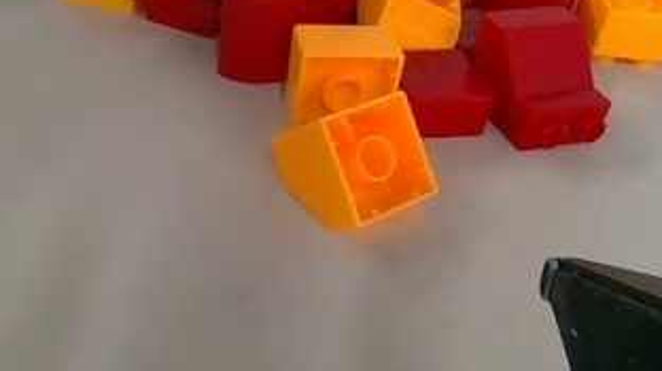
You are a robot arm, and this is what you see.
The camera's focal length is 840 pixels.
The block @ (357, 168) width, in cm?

About 3.9 centimeters.

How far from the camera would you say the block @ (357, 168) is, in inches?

About 8.9 inches.

